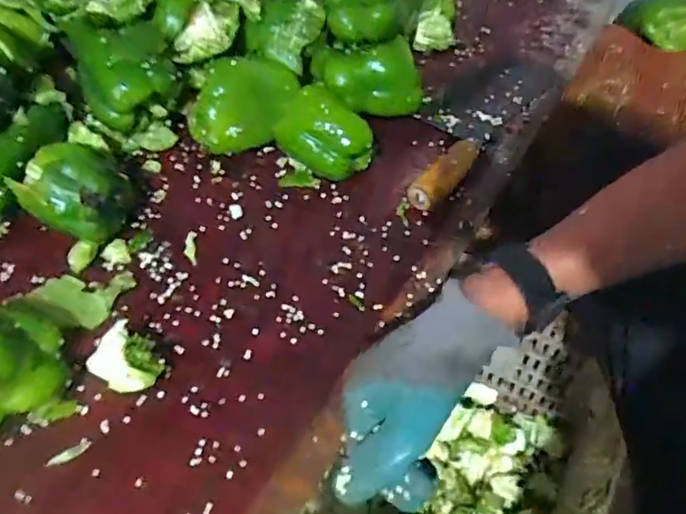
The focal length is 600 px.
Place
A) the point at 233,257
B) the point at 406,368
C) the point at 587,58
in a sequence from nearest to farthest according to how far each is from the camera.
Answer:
the point at 406,368, the point at 233,257, the point at 587,58

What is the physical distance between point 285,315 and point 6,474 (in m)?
0.22

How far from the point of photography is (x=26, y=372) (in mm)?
429

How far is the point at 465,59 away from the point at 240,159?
285 millimetres

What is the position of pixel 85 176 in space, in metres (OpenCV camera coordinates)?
(-0.209, -0.066, 0.503)

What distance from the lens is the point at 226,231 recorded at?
54.5 centimetres

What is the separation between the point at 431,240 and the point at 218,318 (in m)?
0.20

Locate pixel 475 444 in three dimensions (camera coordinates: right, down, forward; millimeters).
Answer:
(164, 233, 744)

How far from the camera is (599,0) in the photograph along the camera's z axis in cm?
68.6

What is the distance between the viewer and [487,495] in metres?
0.70

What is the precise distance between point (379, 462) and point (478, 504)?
0.40 m

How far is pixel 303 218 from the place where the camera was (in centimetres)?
55.3

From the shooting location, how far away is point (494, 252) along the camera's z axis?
21.90 inches

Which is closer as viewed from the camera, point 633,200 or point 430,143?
point 633,200

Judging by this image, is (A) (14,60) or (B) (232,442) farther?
(A) (14,60)

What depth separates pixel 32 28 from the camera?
57.6 centimetres

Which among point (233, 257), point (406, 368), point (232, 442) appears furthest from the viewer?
point (233, 257)

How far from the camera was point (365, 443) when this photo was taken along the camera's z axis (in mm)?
358

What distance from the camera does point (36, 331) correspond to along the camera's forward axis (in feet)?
1.50

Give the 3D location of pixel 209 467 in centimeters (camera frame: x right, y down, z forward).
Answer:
(-9.3, 14.7, 42.7)

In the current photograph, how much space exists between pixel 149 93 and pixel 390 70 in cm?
22.6

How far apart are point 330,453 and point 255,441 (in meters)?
0.06

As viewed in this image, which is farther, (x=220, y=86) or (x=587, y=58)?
(x=587, y=58)
